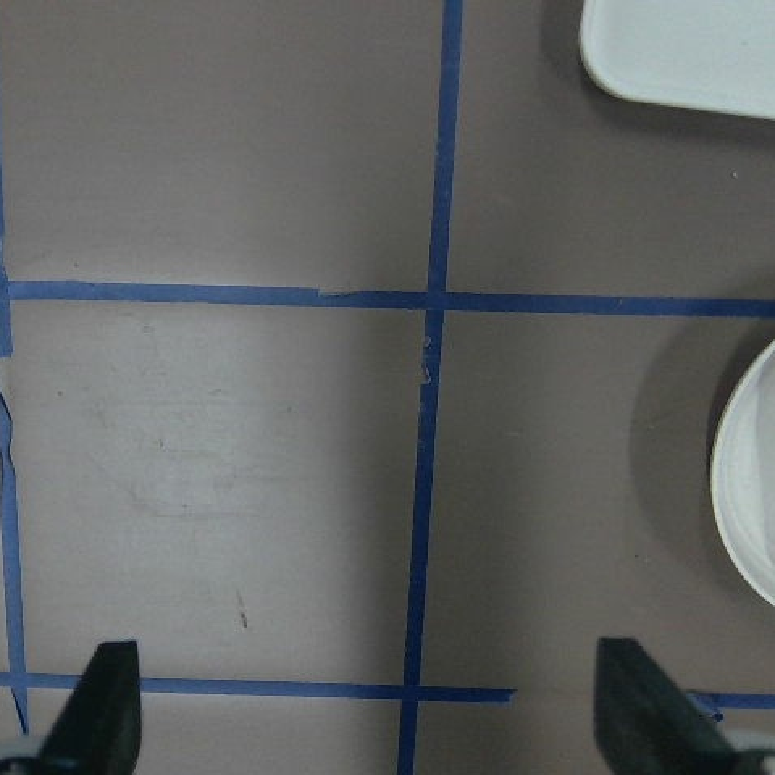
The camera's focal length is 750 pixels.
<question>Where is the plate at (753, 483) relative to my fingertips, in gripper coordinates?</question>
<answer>24.3 centimetres to the right; 2.6 centimetres down; 26.8 centimetres forward</answer>
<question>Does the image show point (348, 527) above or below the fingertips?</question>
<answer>Above</answer>
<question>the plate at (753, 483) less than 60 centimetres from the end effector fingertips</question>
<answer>Yep</answer>
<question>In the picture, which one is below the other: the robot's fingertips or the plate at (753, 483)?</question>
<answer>The robot's fingertips</answer>
